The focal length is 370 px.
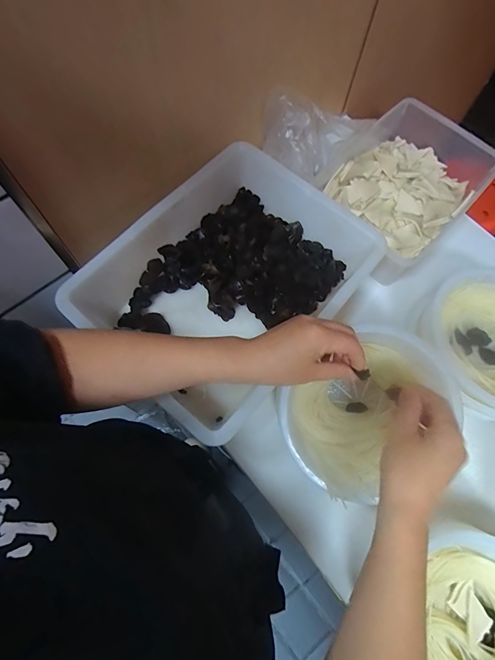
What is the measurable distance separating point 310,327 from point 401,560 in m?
0.19

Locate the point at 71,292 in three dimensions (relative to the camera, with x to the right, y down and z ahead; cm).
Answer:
(-22.0, -4.7, 46.1)

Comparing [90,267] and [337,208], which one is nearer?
[90,267]

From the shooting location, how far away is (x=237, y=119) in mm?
550

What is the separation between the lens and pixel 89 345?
31.7cm

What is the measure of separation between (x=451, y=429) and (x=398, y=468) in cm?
5.6

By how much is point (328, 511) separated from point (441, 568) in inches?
5.10

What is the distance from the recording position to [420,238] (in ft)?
1.97

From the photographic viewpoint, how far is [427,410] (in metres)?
0.34

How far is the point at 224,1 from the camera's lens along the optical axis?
1.267ft

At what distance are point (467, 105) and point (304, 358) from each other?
1.23m

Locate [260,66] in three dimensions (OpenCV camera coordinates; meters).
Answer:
(0.017, -0.354, 0.496)

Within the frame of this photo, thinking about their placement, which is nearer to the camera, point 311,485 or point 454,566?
point 454,566

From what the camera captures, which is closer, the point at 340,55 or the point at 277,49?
the point at 277,49

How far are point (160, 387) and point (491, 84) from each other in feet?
6.39

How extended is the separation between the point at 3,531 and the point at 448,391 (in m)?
0.40

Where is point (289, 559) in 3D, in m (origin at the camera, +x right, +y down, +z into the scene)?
(0.127, 0.700, 1.128)

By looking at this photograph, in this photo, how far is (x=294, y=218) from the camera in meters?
0.58

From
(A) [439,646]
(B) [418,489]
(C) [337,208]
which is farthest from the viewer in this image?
(C) [337,208]

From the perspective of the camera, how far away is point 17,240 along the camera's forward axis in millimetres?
432

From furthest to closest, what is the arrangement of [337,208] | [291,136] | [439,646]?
[337,208] > [291,136] > [439,646]

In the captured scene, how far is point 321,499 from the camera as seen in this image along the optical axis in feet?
1.53

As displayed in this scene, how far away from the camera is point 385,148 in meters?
0.62
